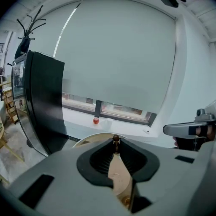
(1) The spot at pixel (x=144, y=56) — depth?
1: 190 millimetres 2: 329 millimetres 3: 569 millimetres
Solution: 3
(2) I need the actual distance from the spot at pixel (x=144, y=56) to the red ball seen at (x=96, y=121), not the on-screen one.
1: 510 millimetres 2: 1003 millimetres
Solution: 2
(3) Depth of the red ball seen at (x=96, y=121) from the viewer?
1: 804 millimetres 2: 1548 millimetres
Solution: 1
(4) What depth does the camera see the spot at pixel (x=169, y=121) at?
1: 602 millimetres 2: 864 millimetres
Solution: 1
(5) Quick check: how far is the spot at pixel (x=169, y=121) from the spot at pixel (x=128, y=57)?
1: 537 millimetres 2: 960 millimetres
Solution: 2
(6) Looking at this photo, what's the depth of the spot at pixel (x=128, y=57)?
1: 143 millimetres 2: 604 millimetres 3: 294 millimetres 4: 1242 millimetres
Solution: 2
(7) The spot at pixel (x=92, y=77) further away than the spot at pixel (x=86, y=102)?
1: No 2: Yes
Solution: 1
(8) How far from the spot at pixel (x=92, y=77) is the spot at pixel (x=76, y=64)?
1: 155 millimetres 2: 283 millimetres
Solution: 2
